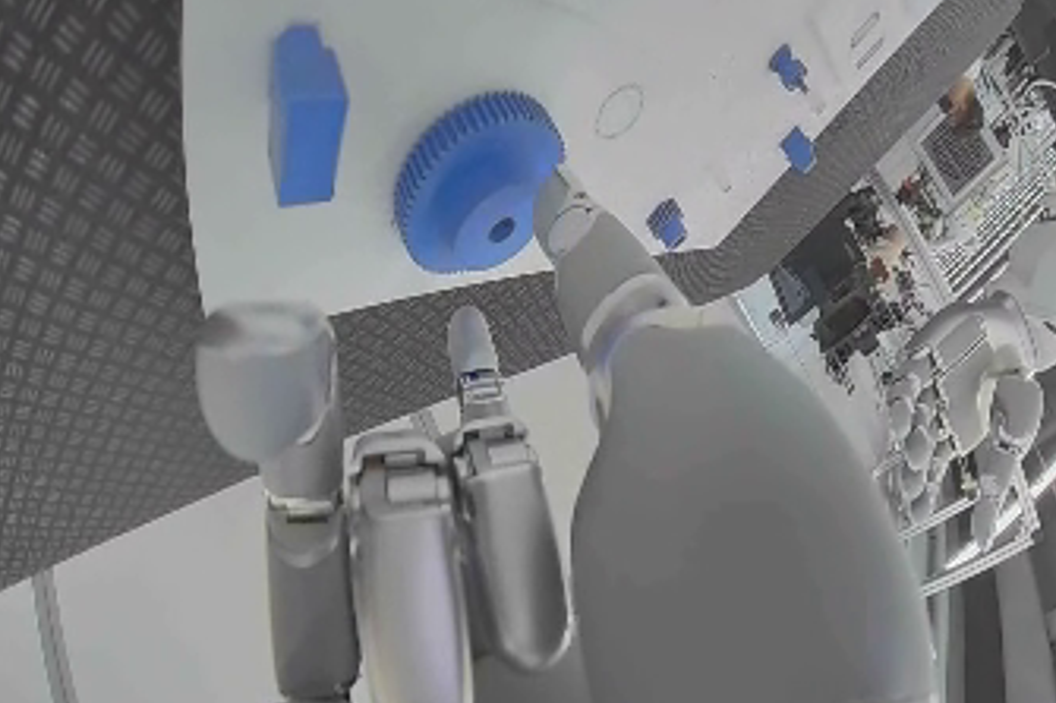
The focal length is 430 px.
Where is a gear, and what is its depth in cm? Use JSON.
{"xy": [480, 181], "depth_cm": 11.9}
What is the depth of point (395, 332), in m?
0.192
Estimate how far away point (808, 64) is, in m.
0.203
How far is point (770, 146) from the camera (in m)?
0.273
